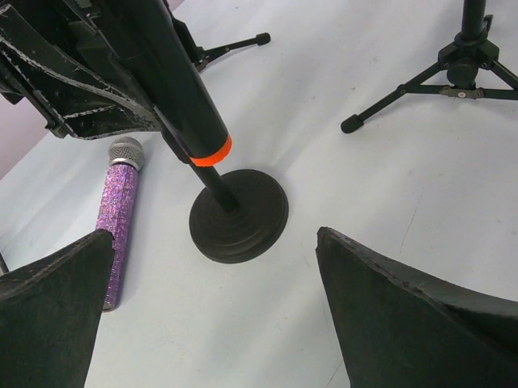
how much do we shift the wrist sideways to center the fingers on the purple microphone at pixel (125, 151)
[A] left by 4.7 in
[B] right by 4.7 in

[A] left by 4.7 in

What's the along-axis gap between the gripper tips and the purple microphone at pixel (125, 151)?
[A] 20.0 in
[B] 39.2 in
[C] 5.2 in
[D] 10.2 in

[D] 10.2 in

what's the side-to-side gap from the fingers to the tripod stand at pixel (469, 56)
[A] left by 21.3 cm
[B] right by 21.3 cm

[B] right by 21.3 cm

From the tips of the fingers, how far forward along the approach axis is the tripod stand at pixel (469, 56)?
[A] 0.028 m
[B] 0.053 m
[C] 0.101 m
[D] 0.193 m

[D] 0.193 m

